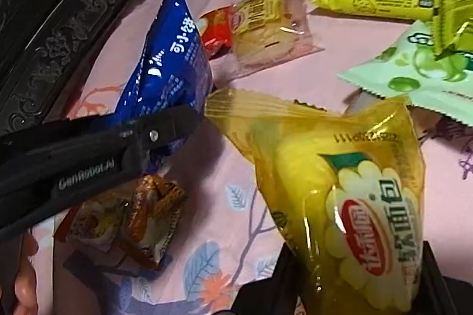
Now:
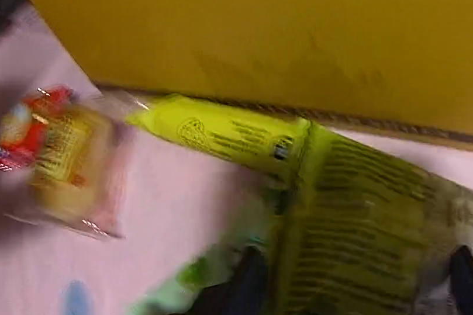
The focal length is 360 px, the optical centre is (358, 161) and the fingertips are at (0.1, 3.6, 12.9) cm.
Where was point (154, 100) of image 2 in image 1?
out of view
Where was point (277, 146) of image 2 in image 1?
[420, 0]
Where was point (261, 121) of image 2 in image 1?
out of view
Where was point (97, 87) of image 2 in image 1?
out of view
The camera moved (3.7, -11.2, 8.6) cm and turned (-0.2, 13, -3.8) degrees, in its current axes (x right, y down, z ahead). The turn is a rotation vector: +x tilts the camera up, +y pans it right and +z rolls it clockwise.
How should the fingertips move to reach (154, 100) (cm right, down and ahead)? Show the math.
In image 1: out of view, so can't triangulate
Depth by eye ≈ 19.3 cm
Right of the camera ≈ -12.5 cm
Down from the camera ≈ -3.8 cm
From the fingertips = (right, down, depth) - fingertips = (-12.5, -3.8, 19.3) - (0.1, 3.6, 12.9) = (-12.6, -7.4, 6.4) cm
Between the fingers? no
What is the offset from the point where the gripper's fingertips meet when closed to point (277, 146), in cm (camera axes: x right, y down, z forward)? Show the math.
In image 1: (420, 0)
Lens distortion: too large to triangulate
Depth by eye ≈ 15.9 cm
Right of the camera = (x - centre x) * depth / focal length = (277 - 358) * 15.9 / 360 = -3.6 cm
Down from the camera = (y - centre y) * depth / focal length = (146 - 161) * 15.9 / 360 = -0.7 cm
From the fingertips = (right, down, depth) - fingertips = (-3.6, -0.7, 15.9) - (0.1, 3.6, 12.9) = (-3.7, -4.3, 3.0) cm
Between the fingers? no
